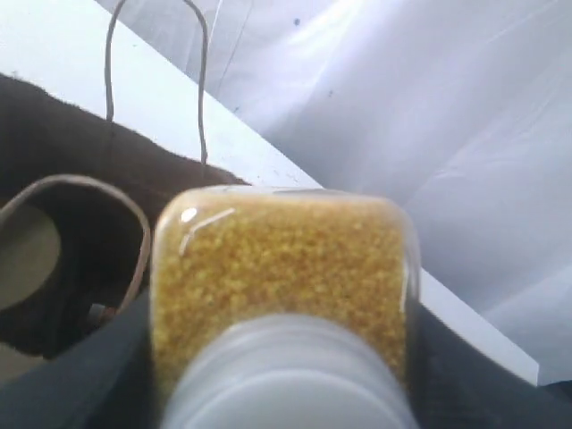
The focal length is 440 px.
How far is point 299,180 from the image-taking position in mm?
709

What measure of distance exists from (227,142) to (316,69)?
184 millimetres

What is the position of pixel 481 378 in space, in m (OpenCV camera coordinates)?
(0.033, 0.030, 0.074)

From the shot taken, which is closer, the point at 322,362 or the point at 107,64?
the point at 322,362

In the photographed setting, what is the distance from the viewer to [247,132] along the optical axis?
72.9cm

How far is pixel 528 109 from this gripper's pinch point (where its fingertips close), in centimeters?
55.9

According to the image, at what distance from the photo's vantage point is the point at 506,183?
25.24 inches

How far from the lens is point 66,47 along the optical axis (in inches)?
27.54

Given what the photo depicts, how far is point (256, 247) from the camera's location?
0.09 meters

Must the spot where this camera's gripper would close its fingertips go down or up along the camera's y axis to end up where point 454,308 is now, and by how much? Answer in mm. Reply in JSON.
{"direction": "down", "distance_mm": 138}

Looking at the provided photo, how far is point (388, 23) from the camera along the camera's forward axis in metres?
0.59

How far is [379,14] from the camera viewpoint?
59.5cm

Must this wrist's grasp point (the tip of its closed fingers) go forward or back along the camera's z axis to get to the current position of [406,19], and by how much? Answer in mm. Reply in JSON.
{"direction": "forward", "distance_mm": 455}

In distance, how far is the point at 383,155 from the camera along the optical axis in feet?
2.39

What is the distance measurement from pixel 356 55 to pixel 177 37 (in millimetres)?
395

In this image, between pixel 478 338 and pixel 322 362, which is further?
pixel 478 338

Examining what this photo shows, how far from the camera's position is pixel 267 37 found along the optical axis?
731mm

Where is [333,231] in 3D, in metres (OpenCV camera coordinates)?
(0.010, 0.007, 0.088)

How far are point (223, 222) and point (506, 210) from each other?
0.68m

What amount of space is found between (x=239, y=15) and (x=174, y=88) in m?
0.16

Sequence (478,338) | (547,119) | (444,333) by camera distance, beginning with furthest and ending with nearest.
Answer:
(478,338) > (547,119) > (444,333)

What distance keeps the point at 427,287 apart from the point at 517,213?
0.17 meters

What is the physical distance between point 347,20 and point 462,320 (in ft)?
1.54

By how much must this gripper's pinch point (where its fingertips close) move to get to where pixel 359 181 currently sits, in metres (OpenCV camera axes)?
(0.136, -0.058, 0.669)

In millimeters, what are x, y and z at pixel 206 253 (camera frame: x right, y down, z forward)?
(-15, 11, 85)

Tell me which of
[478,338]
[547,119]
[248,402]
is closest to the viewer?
[248,402]

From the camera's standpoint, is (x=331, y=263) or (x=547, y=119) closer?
(x=331, y=263)
